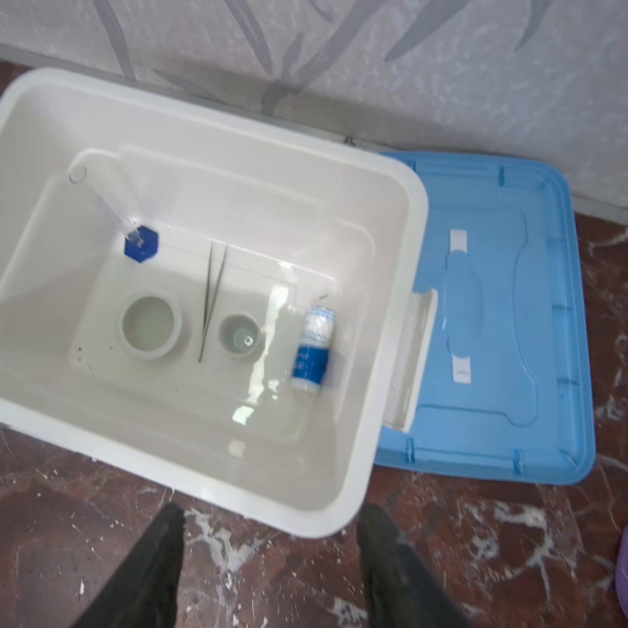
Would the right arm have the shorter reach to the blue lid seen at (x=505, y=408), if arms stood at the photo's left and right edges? Yes.
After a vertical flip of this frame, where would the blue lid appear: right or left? Right.
